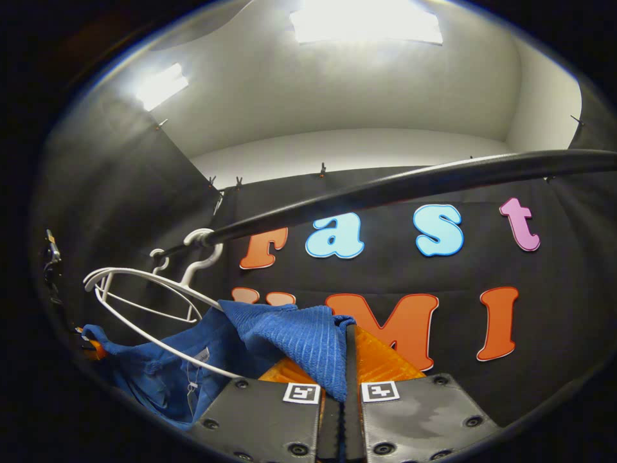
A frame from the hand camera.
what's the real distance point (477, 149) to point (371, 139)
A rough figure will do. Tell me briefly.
Going straight from point (477, 149) to point (371, 139) covers 3 feet.

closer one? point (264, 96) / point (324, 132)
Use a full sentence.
For point (264, 96) versus point (324, 132), closer to the camera is point (264, 96).

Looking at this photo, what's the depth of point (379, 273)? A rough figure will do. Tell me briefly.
Point (379, 273) lies at roughly 2 feet from the camera.

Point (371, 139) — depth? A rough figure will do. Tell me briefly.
The image puts point (371, 139) at a depth of 5 feet.

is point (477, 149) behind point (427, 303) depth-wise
Yes.

